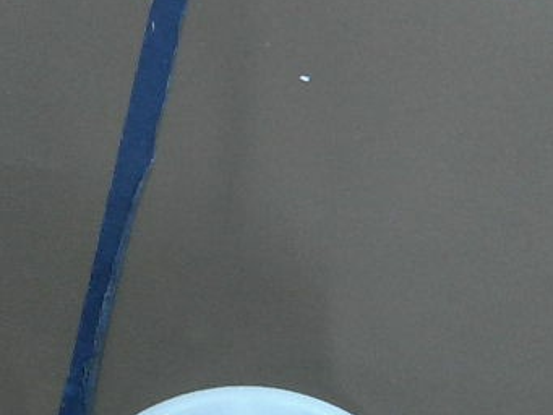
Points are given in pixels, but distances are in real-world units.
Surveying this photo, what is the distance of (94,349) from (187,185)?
0.05 metres

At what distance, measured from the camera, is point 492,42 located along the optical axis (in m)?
0.21

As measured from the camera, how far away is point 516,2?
0.701ft

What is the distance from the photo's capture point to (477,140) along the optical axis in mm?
209

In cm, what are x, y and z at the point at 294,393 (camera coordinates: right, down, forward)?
(0.4, 4.6, 18.9)

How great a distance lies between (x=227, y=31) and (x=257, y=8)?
0.41 inches

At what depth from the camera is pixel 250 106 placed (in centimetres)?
20.5

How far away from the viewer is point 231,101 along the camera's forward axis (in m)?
0.20

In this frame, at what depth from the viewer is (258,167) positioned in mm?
203

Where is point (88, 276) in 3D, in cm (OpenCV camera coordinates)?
(-5.0, 1.8, 19.6)

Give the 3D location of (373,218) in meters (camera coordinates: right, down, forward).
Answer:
(0.026, 0.003, 0.204)

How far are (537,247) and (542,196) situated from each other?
1.4 cm

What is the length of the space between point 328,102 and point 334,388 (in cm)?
7.6

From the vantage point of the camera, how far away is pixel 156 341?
0.20m

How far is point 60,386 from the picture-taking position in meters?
0.19

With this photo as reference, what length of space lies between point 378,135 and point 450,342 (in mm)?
58

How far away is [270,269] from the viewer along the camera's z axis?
0.659 ft

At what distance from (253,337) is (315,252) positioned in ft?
0.09
